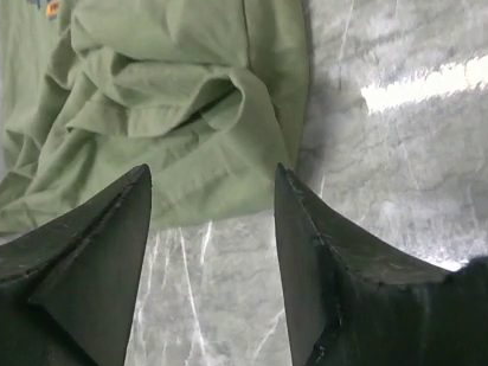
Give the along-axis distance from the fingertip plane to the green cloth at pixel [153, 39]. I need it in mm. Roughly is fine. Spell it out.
One hundred fifteen millimetres.
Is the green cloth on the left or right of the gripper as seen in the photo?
Left.
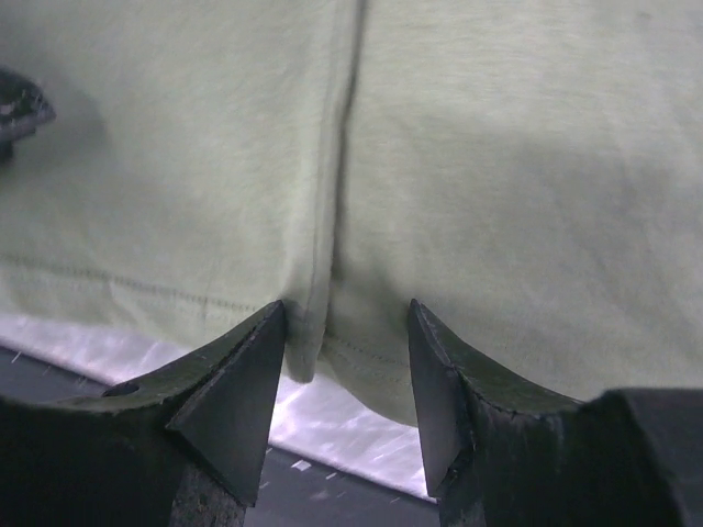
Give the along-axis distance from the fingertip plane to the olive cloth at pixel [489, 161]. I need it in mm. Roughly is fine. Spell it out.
Twenty-three millimetres.
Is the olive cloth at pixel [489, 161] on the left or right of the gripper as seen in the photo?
Right.
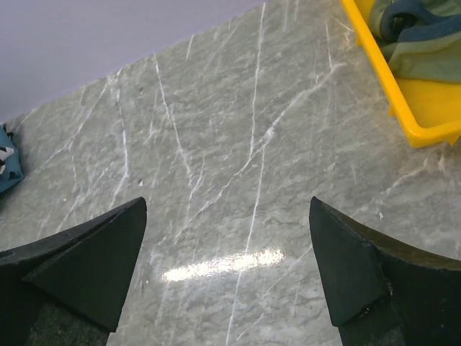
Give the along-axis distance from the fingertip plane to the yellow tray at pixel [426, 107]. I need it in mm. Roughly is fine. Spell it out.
Two hundred five millimetres.
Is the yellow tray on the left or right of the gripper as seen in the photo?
Right.
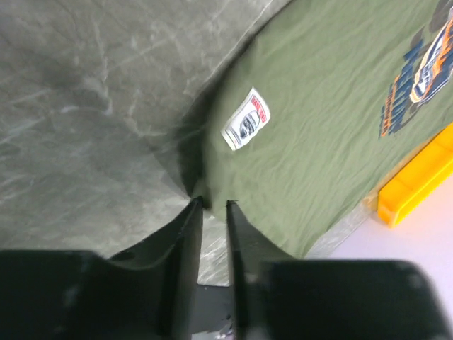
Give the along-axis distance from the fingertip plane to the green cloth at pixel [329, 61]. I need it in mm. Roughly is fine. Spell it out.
One hundred thirty-three millimetres.
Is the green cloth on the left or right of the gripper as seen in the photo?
Right.
